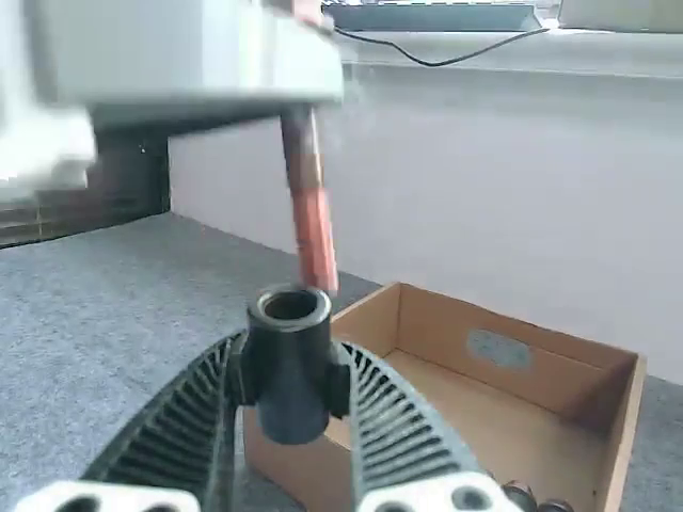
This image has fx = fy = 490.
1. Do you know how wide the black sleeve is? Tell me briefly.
Probably around 0.022 m.
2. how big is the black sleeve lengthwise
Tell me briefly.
I'd say 0.039 m.
